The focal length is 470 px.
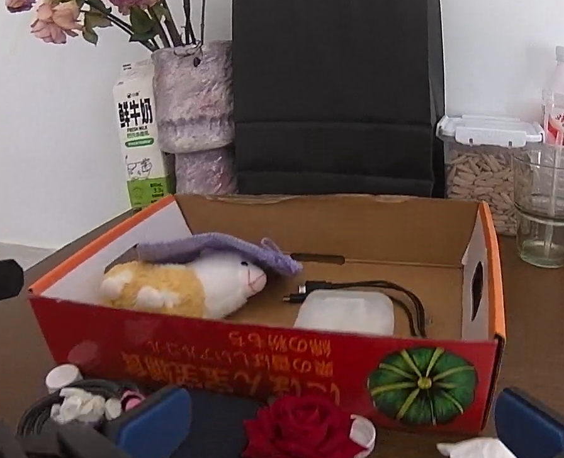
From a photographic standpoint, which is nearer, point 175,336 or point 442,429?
point 442,429

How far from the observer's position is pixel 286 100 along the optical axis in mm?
558

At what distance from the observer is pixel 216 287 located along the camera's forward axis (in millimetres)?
358

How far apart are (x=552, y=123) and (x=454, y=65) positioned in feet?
0.502

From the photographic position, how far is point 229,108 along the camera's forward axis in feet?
2.040

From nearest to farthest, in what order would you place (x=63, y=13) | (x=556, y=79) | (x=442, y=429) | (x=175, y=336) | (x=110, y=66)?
(x=442, y=429) < (x=175, y=336) < (x=556, y=79) < (x=63, y=13) < (x=110, y=66)

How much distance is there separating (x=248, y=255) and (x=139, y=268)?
9.1 cm

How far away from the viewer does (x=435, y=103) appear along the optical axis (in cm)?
49.8

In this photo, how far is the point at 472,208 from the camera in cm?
40.4

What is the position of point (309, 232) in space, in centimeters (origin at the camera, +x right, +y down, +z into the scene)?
(2.7, 0.3, 47.2)

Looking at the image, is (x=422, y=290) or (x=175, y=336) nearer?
(x=175, y=336)

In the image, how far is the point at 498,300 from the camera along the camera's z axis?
0.239 metres

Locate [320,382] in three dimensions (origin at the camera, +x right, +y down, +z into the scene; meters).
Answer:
(0.020, 0.085, 0.250)

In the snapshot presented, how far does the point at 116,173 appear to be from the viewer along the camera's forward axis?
87.6 cm

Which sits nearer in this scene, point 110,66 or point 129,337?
point 129,337

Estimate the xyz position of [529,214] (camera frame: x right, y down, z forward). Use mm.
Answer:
(241, -18, 416)

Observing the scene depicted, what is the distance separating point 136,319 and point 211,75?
0.407m

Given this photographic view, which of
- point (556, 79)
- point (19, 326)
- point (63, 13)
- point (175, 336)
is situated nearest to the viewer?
point (175, 336)

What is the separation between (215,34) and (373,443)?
0.634 metres

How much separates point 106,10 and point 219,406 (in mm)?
603

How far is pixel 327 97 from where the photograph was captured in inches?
20.94

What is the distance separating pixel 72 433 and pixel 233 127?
581mm

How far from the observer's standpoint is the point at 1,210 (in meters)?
1.124
